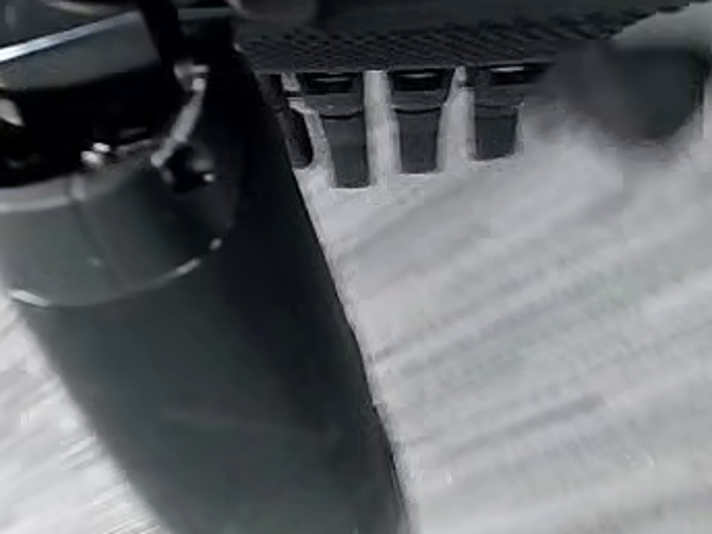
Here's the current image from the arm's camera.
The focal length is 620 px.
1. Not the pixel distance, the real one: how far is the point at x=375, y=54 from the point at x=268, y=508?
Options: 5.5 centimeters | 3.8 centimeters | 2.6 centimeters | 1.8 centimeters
5.5 centimeters
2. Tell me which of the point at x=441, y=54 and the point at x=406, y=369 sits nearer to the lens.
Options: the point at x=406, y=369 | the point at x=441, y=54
the point at x=441, y=54
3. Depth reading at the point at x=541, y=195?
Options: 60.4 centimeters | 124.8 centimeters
60.4 centimeters
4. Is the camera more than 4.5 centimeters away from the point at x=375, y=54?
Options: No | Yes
Yes
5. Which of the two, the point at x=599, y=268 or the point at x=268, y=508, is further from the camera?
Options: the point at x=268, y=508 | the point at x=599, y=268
the point at x=599, y=268
